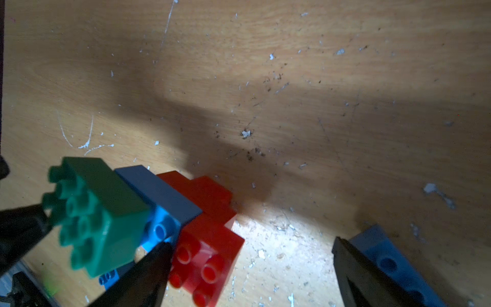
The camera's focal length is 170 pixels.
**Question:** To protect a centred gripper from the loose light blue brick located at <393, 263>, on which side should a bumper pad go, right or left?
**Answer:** right

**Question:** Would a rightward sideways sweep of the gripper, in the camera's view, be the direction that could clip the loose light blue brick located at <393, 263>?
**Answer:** yes

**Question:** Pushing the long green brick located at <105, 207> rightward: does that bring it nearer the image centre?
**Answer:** yes

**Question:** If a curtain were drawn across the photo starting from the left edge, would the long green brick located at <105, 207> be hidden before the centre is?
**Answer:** yes

